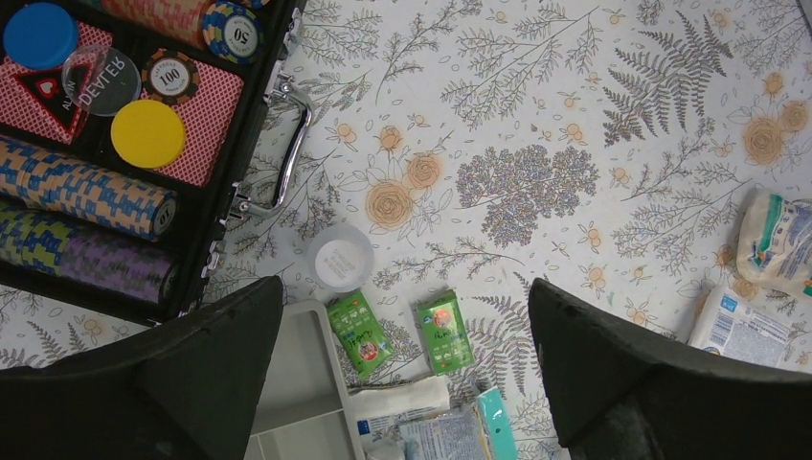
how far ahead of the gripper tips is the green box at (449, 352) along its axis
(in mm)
62 mm.
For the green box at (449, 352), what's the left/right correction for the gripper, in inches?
Right by 1.4 in.
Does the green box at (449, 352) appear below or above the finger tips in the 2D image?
Below.
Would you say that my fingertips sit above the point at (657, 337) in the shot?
Yes.
